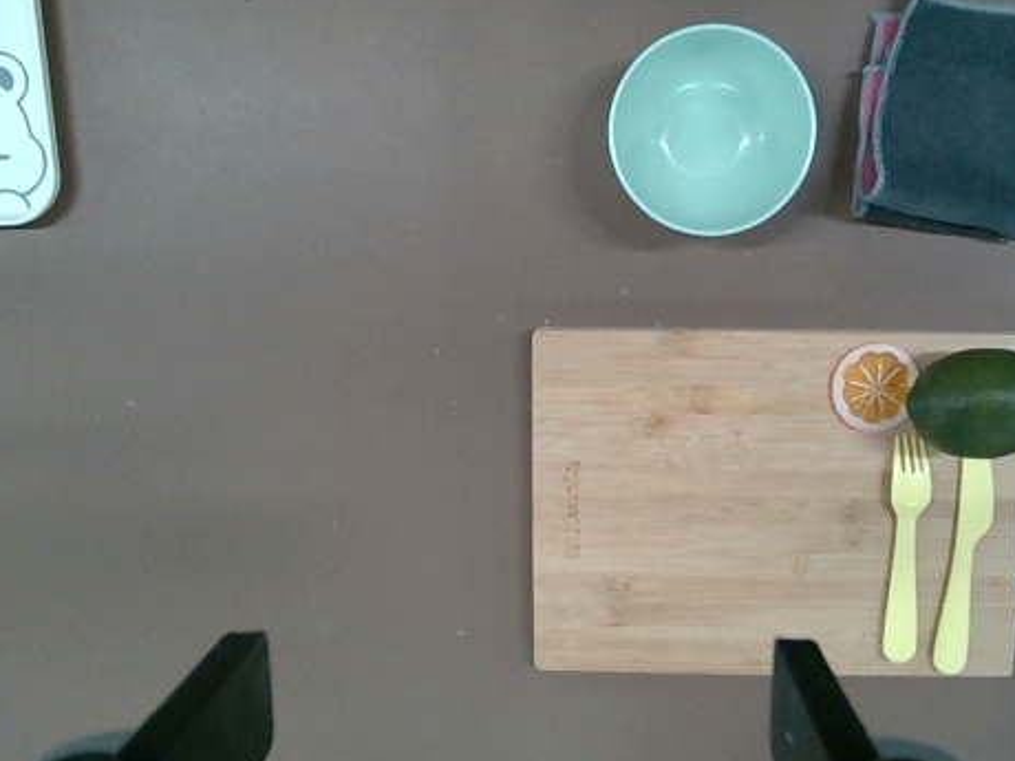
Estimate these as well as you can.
Question: For my lab report, what is the width of the green bowl, in inches?
Answer: 4.7 inches

Question: Now find how far the green bowl located at (716, 106) is from the wooden cutting board located at (716, 521). Answer in inches.
Answer: 10.6 inches

